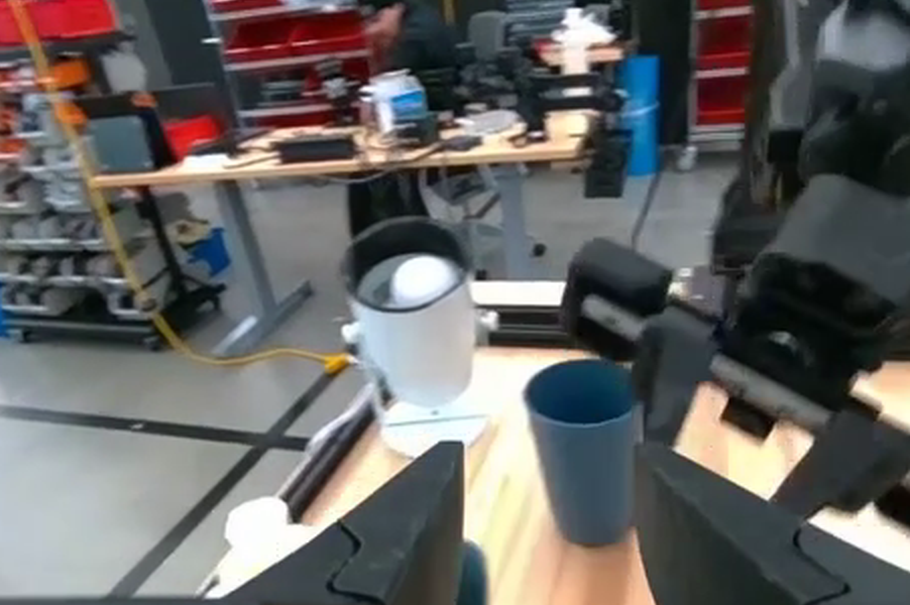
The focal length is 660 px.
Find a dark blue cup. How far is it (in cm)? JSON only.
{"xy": [578, 396], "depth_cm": 48.1}
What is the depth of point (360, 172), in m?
2.113
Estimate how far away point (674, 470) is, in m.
0.091
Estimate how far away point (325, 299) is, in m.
3.082
